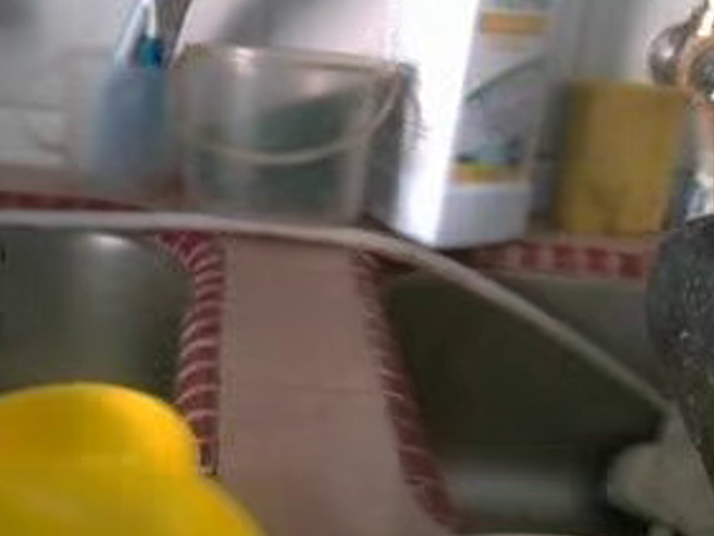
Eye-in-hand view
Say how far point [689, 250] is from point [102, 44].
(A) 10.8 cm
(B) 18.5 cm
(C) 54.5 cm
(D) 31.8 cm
(C) 54.5 cm
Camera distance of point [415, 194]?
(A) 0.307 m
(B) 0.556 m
(B) 0.556 m
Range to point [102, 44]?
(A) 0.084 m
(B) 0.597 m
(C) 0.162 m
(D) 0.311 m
(B) 0.597 m
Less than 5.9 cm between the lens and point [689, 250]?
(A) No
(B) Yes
(A) No
